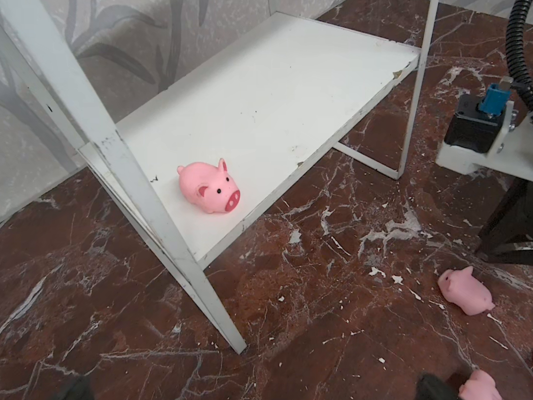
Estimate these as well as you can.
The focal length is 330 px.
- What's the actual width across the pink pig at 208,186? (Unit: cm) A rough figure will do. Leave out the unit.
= 4
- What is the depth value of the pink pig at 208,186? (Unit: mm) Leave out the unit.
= 231
